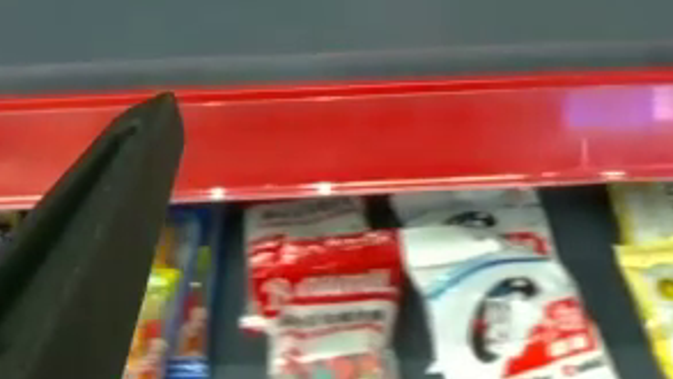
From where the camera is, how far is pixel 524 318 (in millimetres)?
487

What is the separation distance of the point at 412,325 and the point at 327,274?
69 millimetres

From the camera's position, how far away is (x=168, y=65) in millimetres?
226

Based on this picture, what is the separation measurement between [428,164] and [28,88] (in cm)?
11.8

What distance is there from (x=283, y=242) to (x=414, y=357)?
126mm

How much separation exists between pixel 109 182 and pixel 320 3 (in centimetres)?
14.8

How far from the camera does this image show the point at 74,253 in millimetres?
93

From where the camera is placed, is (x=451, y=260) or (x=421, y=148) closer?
(x=421, y=148)

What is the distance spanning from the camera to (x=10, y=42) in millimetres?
240

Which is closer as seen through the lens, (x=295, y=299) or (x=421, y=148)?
(x=421, y=148)

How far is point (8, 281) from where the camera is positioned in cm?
8.9

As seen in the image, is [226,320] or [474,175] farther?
[226,320]

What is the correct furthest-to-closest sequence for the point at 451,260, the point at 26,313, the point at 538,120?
the point at 451,260 → the point at 538,120 → the point at 26,313

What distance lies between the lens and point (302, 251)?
55.6 centimetres

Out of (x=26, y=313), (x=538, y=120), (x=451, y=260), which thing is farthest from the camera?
(x=451, y=260)

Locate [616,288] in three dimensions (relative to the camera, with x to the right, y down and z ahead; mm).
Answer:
(207, 74, 547)

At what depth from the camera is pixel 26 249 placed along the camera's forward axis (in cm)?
9.2

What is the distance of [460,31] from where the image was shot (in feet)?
0.733

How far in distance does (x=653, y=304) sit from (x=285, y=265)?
0.861 ft

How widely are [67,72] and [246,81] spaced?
0.052 meters

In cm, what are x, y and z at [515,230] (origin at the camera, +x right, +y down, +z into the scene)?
(13.5, 3.1, 56.2)

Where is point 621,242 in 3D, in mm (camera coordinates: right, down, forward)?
(220, 41, 569)

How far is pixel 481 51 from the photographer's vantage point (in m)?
0.217
